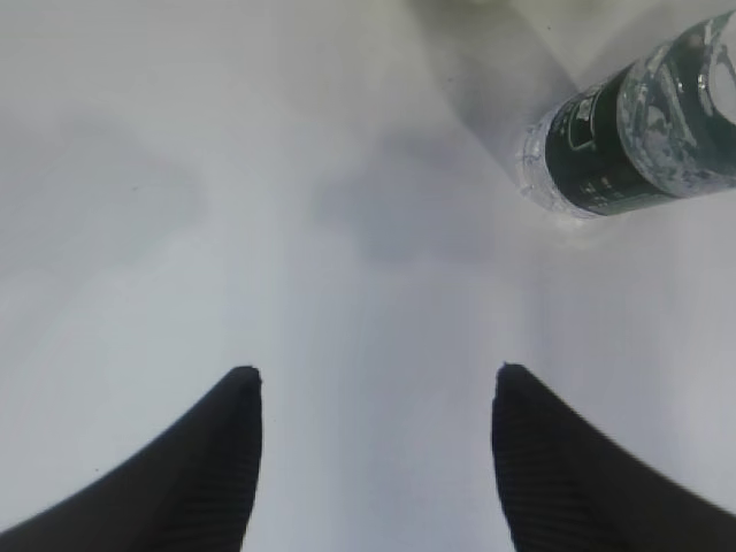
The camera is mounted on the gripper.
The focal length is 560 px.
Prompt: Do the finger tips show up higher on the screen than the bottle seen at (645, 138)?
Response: No

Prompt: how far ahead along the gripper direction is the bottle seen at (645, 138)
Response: 0.092 m

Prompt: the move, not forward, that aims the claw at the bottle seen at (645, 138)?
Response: Right 0.090 m / up 0.041 m

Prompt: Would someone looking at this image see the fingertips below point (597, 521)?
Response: No

